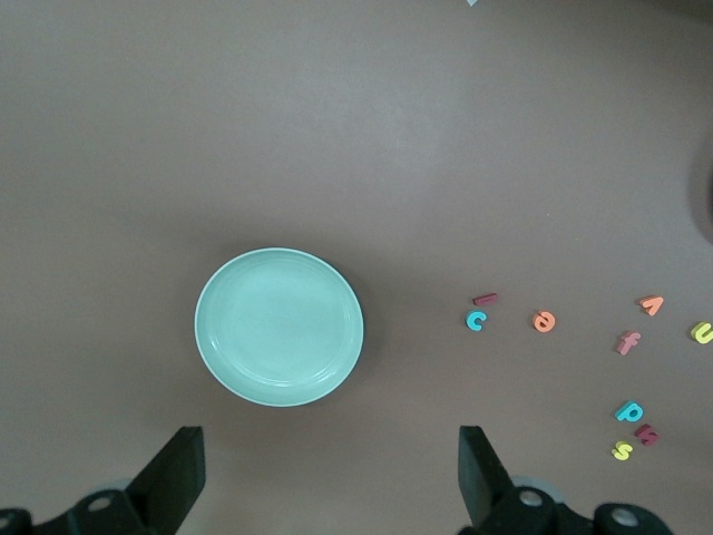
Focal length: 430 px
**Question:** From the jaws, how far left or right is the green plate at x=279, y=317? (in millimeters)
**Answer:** left: 88 millimeters

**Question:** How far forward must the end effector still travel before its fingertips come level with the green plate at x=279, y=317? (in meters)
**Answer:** approx. 0.358 meters

